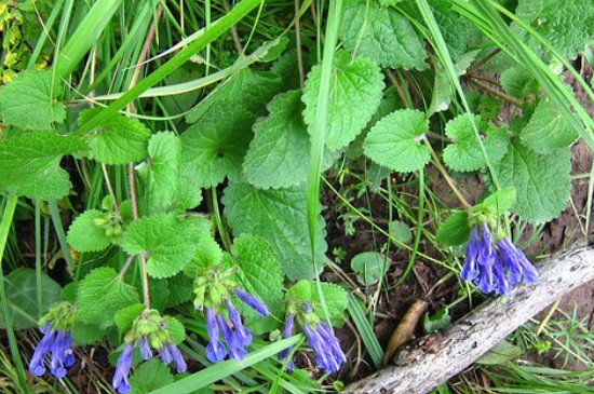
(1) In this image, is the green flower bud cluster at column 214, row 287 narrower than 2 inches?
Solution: Yes
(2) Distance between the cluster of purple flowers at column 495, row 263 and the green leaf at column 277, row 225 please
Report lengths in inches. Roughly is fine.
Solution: Around 4 inches.
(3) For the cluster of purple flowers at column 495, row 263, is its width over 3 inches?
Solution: No
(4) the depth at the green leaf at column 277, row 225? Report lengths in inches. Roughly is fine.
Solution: I'd say 19 inches.
